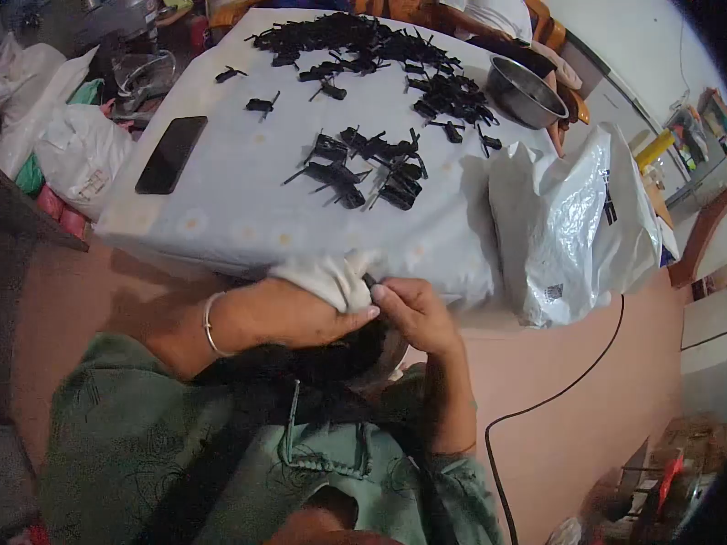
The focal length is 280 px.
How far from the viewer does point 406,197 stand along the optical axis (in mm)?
382

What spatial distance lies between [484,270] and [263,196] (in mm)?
324

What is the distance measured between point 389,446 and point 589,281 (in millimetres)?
358

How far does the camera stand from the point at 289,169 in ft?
1.217

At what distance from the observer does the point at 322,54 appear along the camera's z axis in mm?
485

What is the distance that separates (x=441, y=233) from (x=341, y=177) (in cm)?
15.8

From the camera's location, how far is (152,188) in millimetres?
311

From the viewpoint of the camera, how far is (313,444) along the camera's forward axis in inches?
9.12

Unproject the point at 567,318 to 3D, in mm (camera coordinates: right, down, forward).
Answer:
(324, 72, 352)

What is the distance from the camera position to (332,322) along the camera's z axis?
24.7 cm

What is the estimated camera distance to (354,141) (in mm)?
394

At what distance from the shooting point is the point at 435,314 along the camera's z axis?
0.947 ft

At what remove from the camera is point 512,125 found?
525mm

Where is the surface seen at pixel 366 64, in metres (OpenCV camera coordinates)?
(0.020, -0.453, 0.491)

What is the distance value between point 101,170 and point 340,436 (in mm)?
1032

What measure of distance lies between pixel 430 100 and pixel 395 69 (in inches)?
4.94

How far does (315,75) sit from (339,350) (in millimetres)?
615

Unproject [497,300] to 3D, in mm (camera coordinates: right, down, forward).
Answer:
(205, 42, 391)
